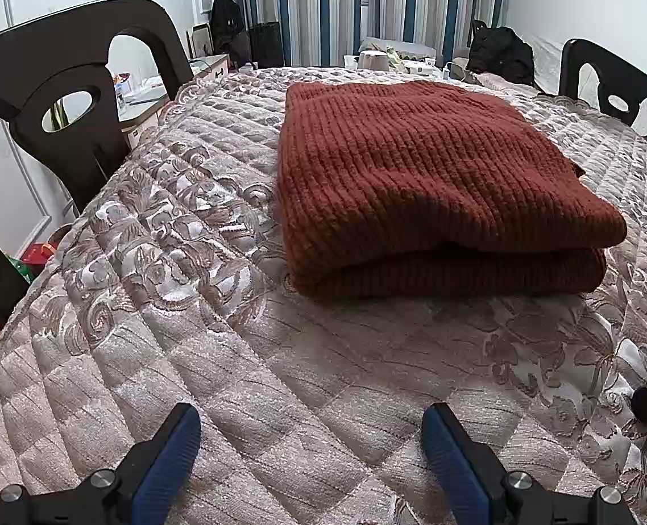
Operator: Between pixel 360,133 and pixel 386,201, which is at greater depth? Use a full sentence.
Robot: Between pixel 386,201 and pixel 360,133, the one that lies farther from the camera is pixel 360,133.
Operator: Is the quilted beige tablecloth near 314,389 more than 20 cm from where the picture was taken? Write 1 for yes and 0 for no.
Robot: 0
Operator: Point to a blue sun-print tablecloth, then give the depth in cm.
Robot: I can't answer that: there isn't a blue sun-print tablecloth in the photo.
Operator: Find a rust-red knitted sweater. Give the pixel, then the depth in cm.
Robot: 428,184, 13.2 cm
